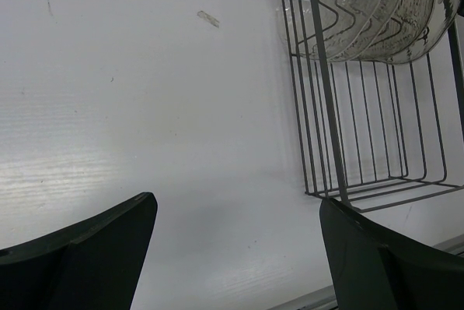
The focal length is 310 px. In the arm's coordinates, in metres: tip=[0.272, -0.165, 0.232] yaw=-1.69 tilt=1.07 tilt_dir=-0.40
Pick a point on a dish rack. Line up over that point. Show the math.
Dish rack: pixel (382, 145)
Going straight down, the gripper lands at: (155, 202)
Error right in the image ≈ 0.361 m
Error up in the image ≈ 0.100 m
Image right, in the arm's axes = (cos(yaw), sin(yaw)) = (cos(-1.69), sin(-1.69)) = (-0.119, -0.993)
Image up, in the arm's axes = (-sin(yaw), cos(yaw)) = (0.993, -0.119)
Move = error right × image right + error up × image up = 0.361 × (-0.119, -0.993) + 0.100 × (0.993, -0.119) = (0.056, -0.370) m
Target = tip + move = (0.272, -0.165) + (0.056, -0.370) = (0.328, -0.535) m
Distance to move = √(0.056² + (-0.370)²) = 0.374 m
Lined up before the move (within 0.02 m)? 0.374 ≥ 0.02, so no
